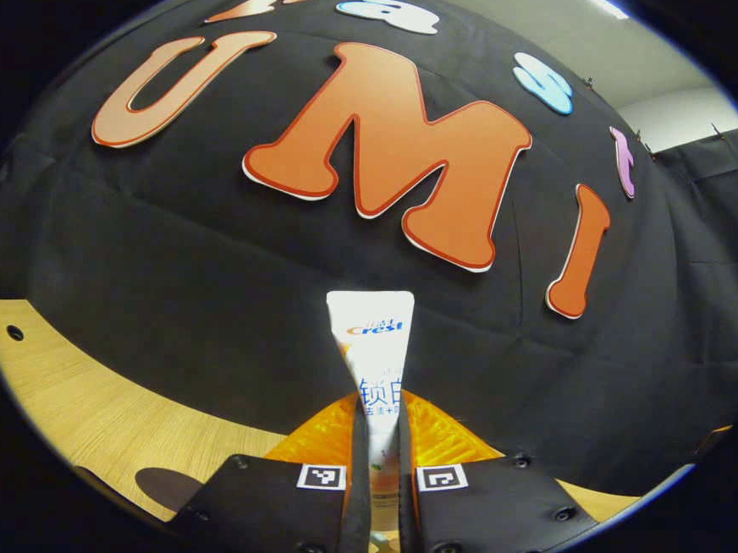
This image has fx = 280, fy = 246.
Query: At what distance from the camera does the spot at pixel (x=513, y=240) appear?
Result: ~0.386 meters.
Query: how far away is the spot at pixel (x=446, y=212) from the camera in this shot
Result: ~0.352 meters.
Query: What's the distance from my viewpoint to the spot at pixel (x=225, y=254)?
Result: ~0.309 meters.
